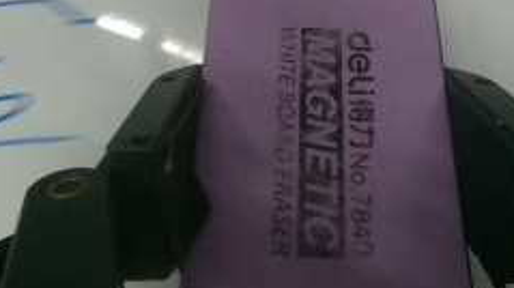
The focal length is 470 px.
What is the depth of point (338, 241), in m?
0.07
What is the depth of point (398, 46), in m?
0.09
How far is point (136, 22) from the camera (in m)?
0.14
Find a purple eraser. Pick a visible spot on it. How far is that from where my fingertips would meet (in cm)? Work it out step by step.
Where the fingertips would meet: at (309, 106), depth ≈ 11.2 cm
Purple eraser: at (327, 256), depth ≈ 7.5 cm
Ahead = object depth - fingertip depth = 7.5 - 11.2 = -3.7 cm
Right of the fingertips ≈ 0.0 cm
Down from the fingertips ≈ 2.2 cm
Straight-line distance = sqrt(ahead^2 + right^2 + down^2) = sqrt((-3.7)^2 + 0.0^2 + 2.2^2) = 4.3 cm
